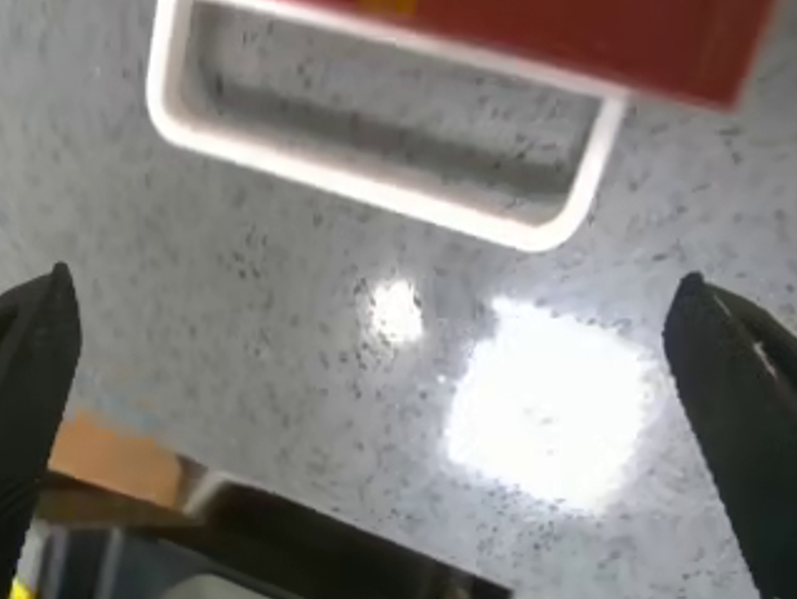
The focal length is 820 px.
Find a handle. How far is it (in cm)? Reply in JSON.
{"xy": [397, 189], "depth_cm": 25.9}
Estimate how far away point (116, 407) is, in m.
0.362
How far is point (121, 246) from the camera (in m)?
0.338
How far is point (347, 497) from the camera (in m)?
0.337
